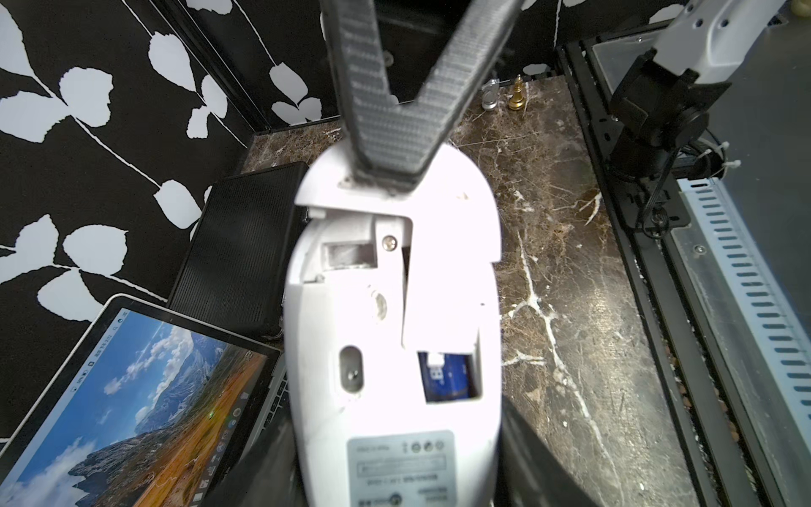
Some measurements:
**Which one is closer to the lens, the flat black ribbed case near (237, 249) or the blue battery near (447, 377), in this image?**
the blue battery

**Is the blue battery near (447, 377) more than 0.95 inches wide, edge to edge?**
nope

**From where this photo was taken, how far away is the white wireless mouse near (386, 315) (inches)? Round it.**
3 inches

